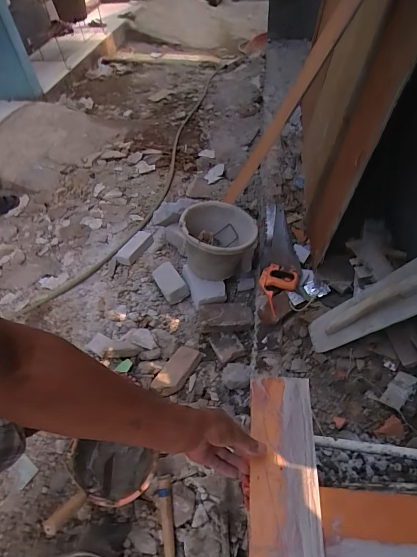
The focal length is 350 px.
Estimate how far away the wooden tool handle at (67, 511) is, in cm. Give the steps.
Opposite edges: (44, 533), (85, 493)
Real span ≈ 14.1 cm
Span in the image = √((85 - 44)² + (533 - 493)²) = 57 px
Distance from the camera = focal length · real span / span in the image = 350 · 14.1 / 57 = 86.6 cm
